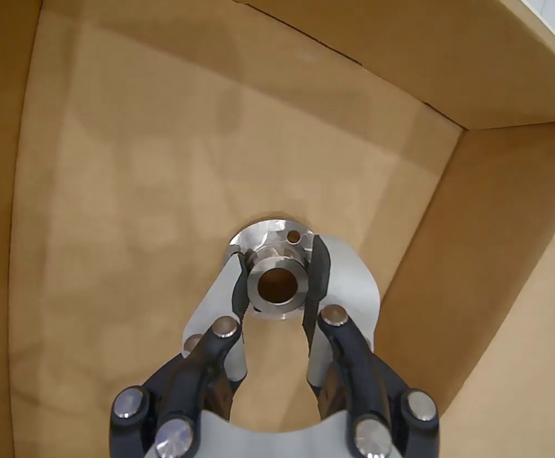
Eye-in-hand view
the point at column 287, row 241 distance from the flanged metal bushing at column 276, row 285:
2.3 centimeters
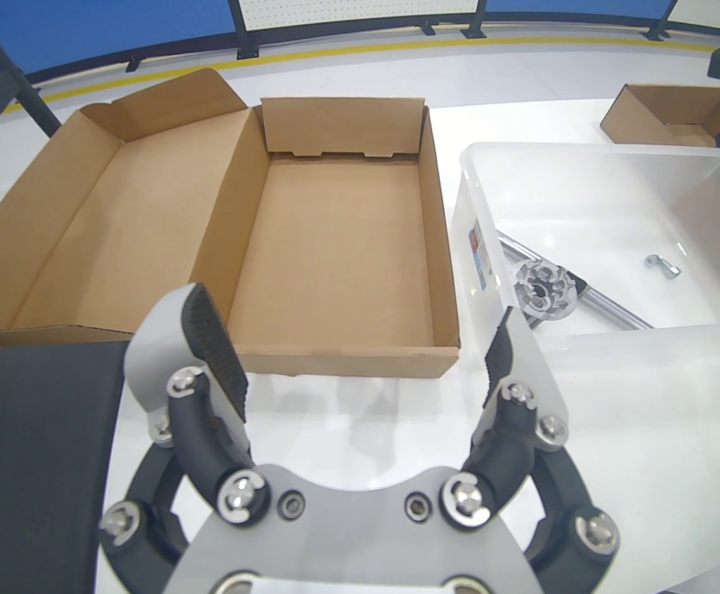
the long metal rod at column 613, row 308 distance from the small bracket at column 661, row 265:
11.4 centimeters
